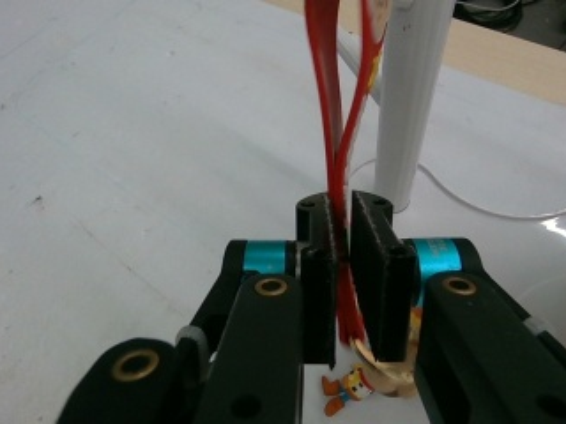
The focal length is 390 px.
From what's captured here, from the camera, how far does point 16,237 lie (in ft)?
0.835

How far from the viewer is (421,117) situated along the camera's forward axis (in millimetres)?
145

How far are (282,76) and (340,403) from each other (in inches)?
8.81

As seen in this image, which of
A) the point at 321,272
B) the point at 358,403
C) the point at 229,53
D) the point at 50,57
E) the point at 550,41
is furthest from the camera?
the point at 550,41

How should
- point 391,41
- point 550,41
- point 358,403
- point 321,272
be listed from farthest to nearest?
point 550,41 > point 358,403 > point 391,41 > point 321,272

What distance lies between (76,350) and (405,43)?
0.215m

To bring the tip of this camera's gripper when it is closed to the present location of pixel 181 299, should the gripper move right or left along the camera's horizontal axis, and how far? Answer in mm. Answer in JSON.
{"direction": "left", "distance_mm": 70}

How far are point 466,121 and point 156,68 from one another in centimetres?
24.2

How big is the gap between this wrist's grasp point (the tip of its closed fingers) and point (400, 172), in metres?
0.081

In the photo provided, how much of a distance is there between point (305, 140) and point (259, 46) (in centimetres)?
10.8

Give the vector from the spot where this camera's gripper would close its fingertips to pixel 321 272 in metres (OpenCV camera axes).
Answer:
(-0.006, 0.006, -0.031)

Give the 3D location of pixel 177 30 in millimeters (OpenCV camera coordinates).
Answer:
(-92, -159, 340)

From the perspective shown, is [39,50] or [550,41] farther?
[550,41]

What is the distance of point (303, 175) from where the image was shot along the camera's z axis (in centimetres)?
24.1

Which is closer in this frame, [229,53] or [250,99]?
[250,99]

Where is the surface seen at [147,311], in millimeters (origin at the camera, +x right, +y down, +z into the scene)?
(-74, 55, 213)

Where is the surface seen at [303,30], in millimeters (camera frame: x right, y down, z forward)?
(17, -148, 312)

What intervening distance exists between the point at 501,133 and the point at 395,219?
98mm

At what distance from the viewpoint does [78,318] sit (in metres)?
0.218

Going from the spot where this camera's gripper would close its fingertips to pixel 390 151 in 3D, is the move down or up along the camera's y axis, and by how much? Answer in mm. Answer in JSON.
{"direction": "up", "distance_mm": 33}

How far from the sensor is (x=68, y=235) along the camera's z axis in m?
0.248

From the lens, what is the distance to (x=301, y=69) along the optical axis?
0.290m

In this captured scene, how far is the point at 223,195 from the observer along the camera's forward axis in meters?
0.244

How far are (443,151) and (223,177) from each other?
140 millimetres

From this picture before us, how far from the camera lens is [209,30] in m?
0.332

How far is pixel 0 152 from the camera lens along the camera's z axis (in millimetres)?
297

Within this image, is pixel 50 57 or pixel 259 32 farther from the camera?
pixel 50 57
